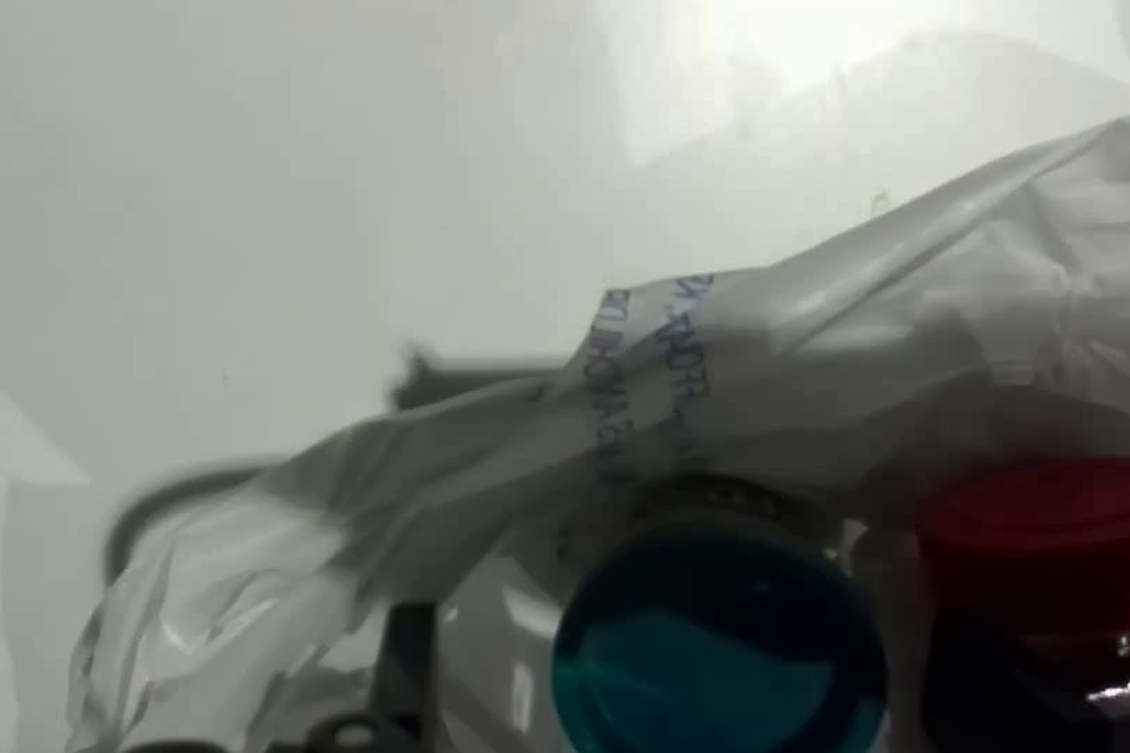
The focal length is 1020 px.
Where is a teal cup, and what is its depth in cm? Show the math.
Pixel: (717, 683)
Edges: (560, 724), (872, 620)
Span in pixels = √((872 - 560)² + (724 - 620)²) = 329 px
Real span ≈ 5.1 cm
Distance = focal length · real span / span in pixels = 1020 · 5.1 / 329 = 15.8 cm
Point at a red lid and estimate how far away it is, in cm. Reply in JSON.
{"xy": [1070, 544], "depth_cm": 15.2}
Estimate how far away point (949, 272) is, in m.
0.16
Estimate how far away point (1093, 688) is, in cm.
15.4
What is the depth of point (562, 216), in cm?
19.8
